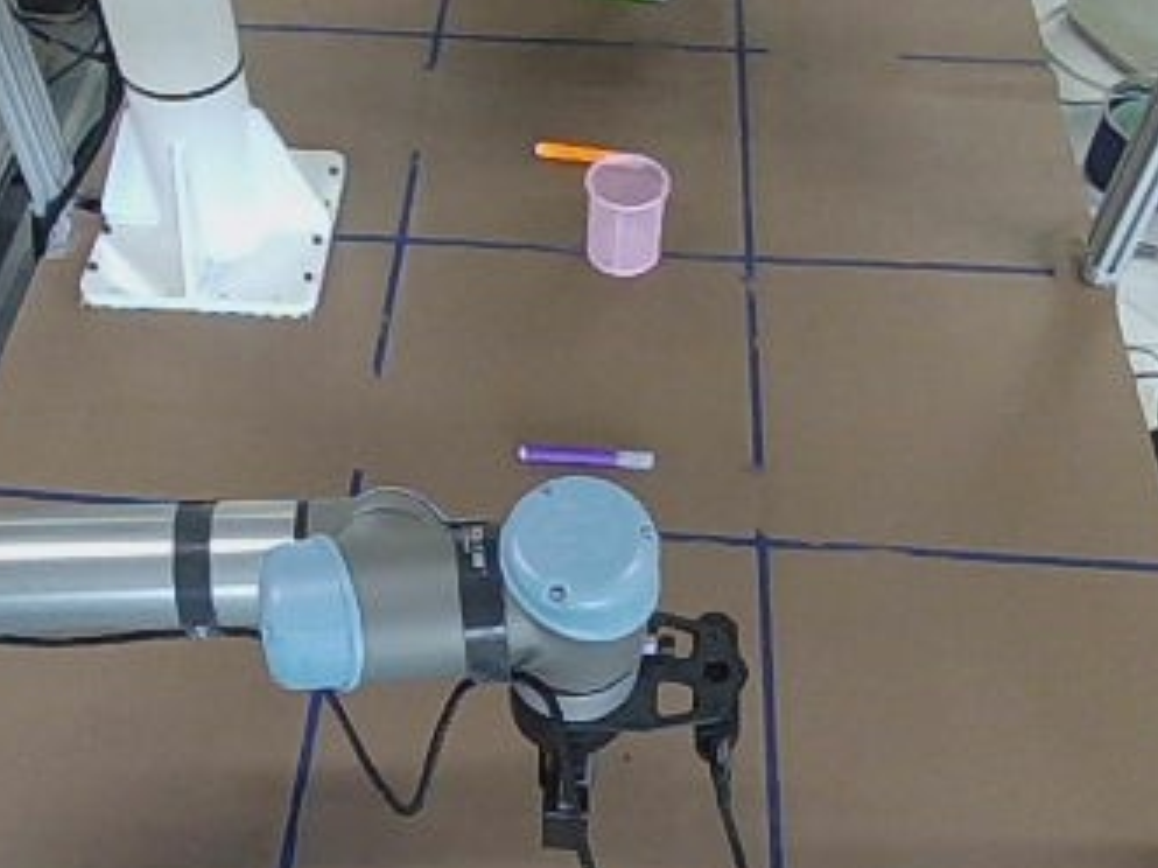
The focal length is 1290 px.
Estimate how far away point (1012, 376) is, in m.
1.367
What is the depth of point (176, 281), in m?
1.415
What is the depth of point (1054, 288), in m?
1.443
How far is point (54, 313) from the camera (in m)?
1.411
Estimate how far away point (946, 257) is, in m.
1.474
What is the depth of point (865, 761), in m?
1.109
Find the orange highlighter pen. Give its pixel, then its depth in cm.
(544, 148), 157.1 cm
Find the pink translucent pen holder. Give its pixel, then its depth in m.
(627, 211), 1.395 m
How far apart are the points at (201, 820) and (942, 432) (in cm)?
82.0
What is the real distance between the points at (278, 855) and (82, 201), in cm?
81.4
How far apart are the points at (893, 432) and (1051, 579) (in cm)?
21.6
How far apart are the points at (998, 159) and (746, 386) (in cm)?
51.1
